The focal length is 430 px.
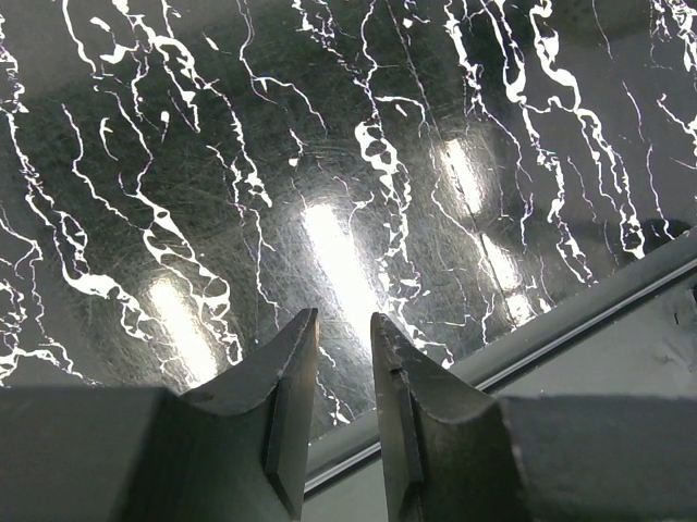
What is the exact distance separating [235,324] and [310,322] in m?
0.192

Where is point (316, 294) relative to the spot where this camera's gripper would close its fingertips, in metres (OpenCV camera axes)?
(-0.023, 0.002, 0.166)

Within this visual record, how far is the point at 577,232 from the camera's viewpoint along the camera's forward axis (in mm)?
361

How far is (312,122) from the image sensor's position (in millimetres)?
306

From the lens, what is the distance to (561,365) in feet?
1.197

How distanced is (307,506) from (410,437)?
0.308 metres

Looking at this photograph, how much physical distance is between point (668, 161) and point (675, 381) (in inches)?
7.97

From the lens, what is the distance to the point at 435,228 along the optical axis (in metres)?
0.332

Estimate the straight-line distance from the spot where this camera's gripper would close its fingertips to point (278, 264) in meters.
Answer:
0.167

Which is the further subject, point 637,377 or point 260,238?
point 637,377

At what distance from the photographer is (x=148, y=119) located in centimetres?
28.2

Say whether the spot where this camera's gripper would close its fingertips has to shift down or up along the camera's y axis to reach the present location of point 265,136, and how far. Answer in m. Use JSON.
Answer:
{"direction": "up", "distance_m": 0.110}

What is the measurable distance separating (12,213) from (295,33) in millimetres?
223

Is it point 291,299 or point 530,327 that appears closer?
point 291,299

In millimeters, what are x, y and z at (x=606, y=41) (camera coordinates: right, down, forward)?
(216, -189, 354)

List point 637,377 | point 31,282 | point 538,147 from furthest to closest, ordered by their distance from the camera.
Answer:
point 637,377, point 538,147, point 31,282

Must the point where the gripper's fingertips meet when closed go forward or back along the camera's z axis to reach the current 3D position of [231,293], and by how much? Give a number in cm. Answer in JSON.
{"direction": "forward", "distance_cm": 15.3}

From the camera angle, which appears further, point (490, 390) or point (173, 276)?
point (490, 390)

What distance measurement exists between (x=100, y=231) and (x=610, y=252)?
1.329 ft

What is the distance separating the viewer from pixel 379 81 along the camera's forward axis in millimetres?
314

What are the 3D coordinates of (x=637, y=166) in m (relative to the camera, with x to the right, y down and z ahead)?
(0.253, -0.087, 0.370)

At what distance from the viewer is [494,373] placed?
0.353 meters

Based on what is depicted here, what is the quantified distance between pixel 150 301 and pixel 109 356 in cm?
4.6

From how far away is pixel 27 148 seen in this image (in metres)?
0.267

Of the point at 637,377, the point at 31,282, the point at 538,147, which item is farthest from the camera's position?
the point at 637,377

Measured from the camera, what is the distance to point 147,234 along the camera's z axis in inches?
11.29

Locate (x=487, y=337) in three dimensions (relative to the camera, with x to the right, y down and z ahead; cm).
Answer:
(11.3, 6.0, 34.9)
